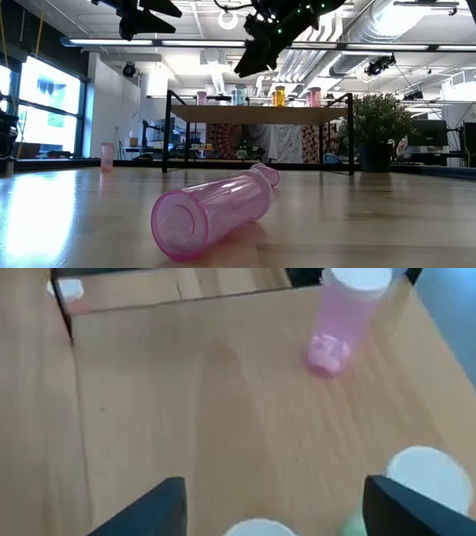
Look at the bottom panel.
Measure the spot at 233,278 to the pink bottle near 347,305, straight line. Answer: 0.308 m
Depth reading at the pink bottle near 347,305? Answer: 0.198 m
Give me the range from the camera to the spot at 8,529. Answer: 0.330 m
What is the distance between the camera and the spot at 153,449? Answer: 0.211 m
